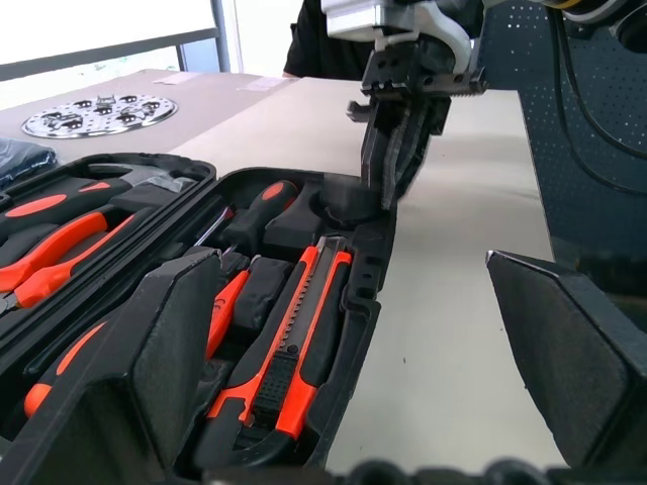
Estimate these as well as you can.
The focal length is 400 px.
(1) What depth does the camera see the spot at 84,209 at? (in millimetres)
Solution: Roughly 277mm from the viewpoint.
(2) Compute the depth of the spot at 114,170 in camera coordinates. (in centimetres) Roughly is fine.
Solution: Maybe 34cm.
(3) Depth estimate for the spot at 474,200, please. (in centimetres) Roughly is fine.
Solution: Maybe 33cm.
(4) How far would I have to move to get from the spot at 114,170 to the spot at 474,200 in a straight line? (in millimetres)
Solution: I'd say 303mm.
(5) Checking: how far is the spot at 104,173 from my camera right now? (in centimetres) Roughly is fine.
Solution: 34cm or so.
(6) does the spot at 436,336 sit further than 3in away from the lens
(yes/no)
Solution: yes
